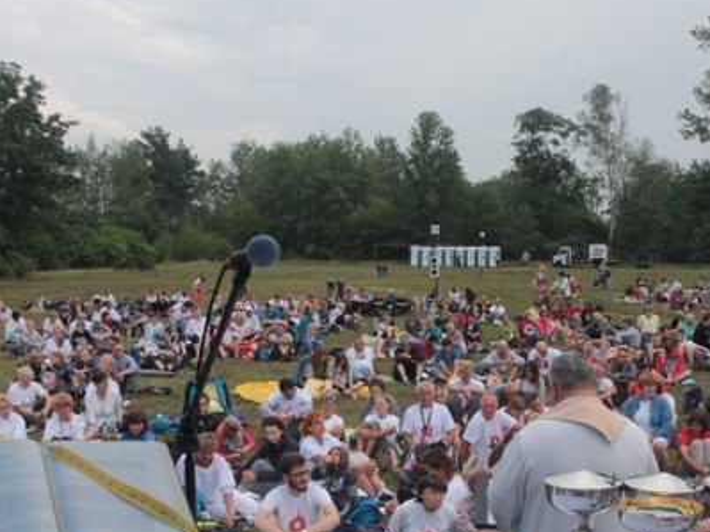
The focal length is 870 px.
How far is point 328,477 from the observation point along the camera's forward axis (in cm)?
797

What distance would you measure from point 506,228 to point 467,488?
61.8 meters

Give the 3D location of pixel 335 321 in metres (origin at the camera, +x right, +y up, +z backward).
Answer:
(-0.48, -1.45, -22.76)

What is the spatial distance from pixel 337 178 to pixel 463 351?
5273cm

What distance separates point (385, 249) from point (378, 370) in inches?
1935

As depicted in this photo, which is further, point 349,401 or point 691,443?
point 349,401

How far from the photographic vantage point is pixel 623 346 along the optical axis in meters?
14.9

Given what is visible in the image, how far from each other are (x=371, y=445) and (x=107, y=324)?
37.9 ft

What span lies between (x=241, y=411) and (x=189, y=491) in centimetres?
1083

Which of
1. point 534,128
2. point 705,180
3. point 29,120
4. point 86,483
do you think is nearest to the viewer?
point 86,483

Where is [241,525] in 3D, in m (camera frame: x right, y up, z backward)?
(-0.95, -2.18, -7.30)

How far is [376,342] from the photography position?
17805 mm

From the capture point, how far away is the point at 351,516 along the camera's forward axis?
23.5 ft

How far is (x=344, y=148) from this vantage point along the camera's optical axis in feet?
239

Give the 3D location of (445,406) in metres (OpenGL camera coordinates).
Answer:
(1.12, -1.73, -10.58)

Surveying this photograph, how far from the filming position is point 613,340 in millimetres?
17328

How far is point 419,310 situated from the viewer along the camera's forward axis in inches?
995

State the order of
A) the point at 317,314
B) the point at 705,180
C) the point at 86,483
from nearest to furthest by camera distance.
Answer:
the point at 86,483, the point at 317,314, the point at 705,180

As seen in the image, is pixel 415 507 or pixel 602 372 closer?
pixel 415 507

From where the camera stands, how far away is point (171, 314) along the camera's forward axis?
2318 centimetres

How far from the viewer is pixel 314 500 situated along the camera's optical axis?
641 centimetres

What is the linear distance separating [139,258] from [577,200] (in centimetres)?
3741

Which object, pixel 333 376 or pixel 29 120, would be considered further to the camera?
pixel 29 120
